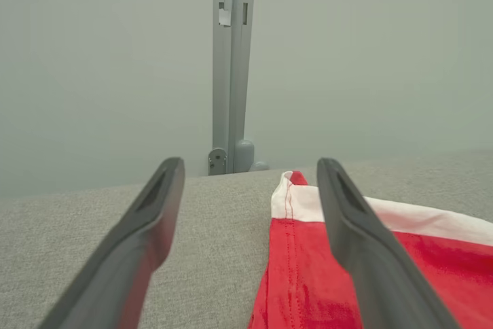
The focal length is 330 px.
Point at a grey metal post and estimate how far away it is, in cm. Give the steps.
Pixel: (224, 39)
Opposite edges: (212, 45), (250, 46)
Apparent size = √((250 − 212)² + (46 − 45)²) = 38 px
Real size ≈ 6.9 cm
Distance from the camera = focal length × real size / apparent size = 330 × 6.9 / 38 = 59.9 cm
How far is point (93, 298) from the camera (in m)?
0.06
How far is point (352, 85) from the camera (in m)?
0.68
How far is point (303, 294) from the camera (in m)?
0.19
